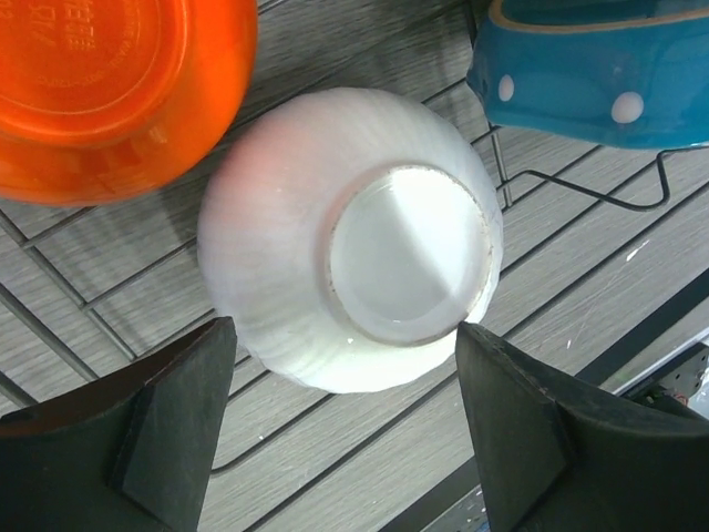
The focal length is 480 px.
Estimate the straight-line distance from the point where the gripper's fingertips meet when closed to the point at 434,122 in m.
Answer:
0.07

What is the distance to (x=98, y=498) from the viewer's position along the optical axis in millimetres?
70

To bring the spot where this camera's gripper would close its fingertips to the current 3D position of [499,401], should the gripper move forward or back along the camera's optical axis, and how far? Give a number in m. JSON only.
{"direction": "back", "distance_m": 0.043}

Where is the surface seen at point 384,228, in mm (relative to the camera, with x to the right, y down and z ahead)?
(9, -10, 134)

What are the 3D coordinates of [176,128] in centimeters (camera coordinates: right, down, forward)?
(-4.5, -3.5, 12.1)

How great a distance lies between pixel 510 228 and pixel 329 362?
7.27 inches

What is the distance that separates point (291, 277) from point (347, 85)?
10.9cm

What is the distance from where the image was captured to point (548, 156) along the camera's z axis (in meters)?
0.28

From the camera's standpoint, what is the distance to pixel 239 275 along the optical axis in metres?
0.15

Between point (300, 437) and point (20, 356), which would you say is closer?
point (20, 356)

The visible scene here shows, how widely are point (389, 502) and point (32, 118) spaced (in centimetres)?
34.2

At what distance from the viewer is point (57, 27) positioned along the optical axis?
0.304 ft

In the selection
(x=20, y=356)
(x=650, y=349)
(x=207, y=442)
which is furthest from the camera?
(x=650, y=349)

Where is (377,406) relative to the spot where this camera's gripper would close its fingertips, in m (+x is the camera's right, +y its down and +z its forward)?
(0.019, 0.071, 0.156)

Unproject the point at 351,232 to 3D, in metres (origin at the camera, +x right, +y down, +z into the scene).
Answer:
(-0.001, -0.009, 0.132)

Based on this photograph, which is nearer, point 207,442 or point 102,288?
point 207,442

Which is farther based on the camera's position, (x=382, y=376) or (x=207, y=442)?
(x=382, y=376)

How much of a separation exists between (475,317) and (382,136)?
0.215 feet

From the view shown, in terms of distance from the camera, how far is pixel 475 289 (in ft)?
0.49

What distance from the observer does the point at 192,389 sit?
0.11m

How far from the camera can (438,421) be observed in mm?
342

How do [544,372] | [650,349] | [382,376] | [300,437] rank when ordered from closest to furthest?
1. [544,372]
2. [382,376]
3. [300,437]
4. [650,349]

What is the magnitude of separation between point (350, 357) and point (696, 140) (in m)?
0.11

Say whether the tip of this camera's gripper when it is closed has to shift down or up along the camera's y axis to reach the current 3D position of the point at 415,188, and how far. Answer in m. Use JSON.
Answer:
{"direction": "up", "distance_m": 0.040}

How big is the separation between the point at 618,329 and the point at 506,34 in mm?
341

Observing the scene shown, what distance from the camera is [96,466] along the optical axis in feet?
0.23

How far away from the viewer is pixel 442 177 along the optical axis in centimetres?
13.8
